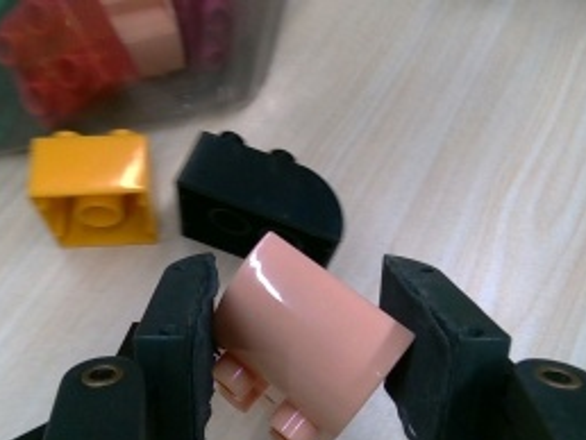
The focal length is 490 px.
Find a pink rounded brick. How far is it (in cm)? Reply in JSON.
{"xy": [307, 334], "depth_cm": 9.0}
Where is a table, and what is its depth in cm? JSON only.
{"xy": [568, 148], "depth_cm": 18.9}
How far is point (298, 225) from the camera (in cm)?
13.2
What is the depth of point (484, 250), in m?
0.17
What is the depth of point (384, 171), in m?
0.18
